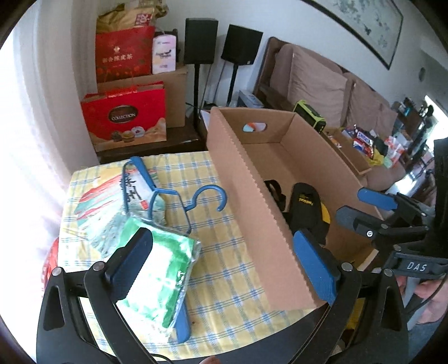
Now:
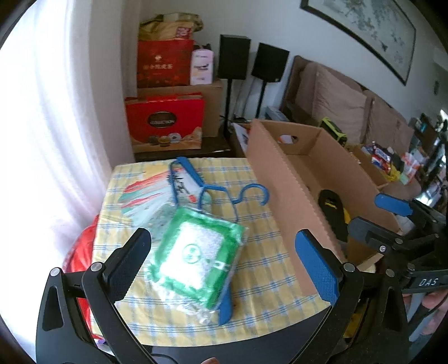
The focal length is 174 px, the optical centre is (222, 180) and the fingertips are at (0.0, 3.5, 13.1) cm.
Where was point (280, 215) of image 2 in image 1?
[242, 218]
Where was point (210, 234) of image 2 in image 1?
[159, 248]
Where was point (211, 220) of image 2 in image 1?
[160, 233]
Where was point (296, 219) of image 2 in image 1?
[259, 224]
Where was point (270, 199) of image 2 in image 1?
[228, 201]
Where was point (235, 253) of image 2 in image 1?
[187, 269]
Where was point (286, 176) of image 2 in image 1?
[245, 173]
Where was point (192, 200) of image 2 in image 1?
[144, 207]
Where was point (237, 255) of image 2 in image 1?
[189, 271]
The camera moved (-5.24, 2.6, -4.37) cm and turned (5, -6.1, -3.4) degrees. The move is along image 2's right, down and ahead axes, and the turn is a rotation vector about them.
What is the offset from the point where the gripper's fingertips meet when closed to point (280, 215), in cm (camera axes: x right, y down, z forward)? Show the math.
Match in image 1: (242, 218)
Lens distortion: small
Corrected for the turn = (242, 218) rotated by (-5, 6.1, 3.4) degrees = (259, 237)
Parallax in y = 237 - 215 = 22 px
Pixels from centre = 237 - 180 = 57 px
Depth = (focal length * move down - pixels from centre * move ahead) / parallax = (174 * 2.6 - 57 * (-4.37)) / 22 = (452.4 - (-249.09)) / 22 = 701.49 / 22 = 31.9 cm
Right of the camera: about 11.2 cm
Down from the camera: about 6.7 cm
Offset = (right, down, depth) - fingertips = (11.2, 6.7, 31.9) - (0.0, 3.5, 13.1) = (11.2, 3.2, 18.8) cm
Between the fingers? no
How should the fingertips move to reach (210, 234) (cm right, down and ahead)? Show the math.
Match in image 1: (159, 248)
Lens distortion: too large to triangulate
Depth: about 25.9 cm
Right of the camera: about -1.8 cm
Down from the camera: about 8.2 cm
Offset = (right, down, depth) - fingertips = (-1.8, 8.2, 25.9) - (0.0, 3.5, 13.1) = (-1.8, 4.7, 12.8) cm
Between the fingers? no
